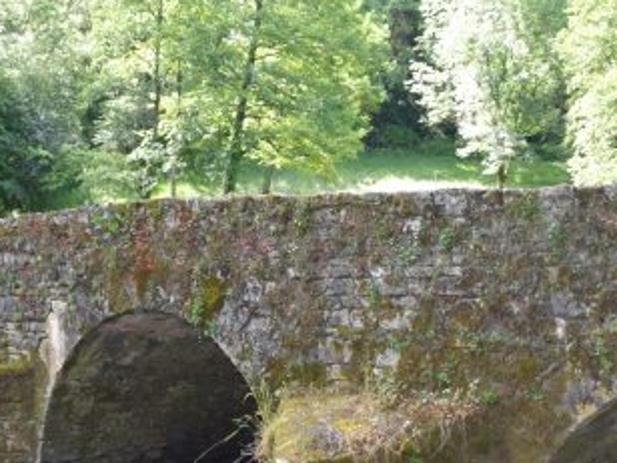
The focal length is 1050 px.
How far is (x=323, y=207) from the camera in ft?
29.8

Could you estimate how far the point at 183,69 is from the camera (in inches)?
965

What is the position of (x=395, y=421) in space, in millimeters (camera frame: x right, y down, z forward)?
(680, 1483, 8175)

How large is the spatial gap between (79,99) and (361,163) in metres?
10.7

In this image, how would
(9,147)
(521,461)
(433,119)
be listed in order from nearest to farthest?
(521,461) → (9,147) → (433,119)

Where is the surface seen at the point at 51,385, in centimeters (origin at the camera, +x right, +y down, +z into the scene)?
(-301, 181, 1237)

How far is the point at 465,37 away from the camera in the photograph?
3272 centimetres

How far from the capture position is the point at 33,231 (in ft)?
41.1

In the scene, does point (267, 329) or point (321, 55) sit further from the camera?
point (321, 55)

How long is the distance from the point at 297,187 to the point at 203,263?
21558 mm

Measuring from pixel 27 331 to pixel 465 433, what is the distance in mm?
6689

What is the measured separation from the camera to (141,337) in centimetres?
1212

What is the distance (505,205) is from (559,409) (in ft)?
5.18

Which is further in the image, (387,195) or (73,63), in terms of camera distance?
(73,63)

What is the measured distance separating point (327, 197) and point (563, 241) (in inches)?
88.8

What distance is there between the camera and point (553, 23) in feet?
109

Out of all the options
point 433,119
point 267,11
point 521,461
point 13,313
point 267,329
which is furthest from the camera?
point 433,119

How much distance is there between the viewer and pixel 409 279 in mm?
8489

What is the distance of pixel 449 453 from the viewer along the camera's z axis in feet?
26.0

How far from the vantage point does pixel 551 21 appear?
33.0 meters

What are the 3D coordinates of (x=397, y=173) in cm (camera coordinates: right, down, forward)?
(299, -195, 3534)

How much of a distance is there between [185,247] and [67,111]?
21.0m
